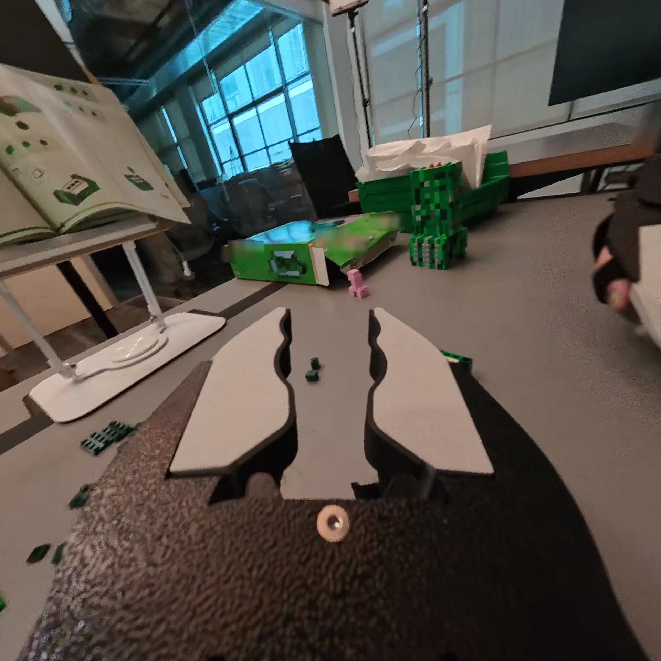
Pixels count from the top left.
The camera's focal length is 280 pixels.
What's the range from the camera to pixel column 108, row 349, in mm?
about 428 millimeters
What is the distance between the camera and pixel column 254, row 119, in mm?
about 4835 millimeters
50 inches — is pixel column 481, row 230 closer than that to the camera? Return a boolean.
true
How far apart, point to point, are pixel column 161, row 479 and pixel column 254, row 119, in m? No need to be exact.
about 6.18 meters
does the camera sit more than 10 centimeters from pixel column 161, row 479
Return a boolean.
false
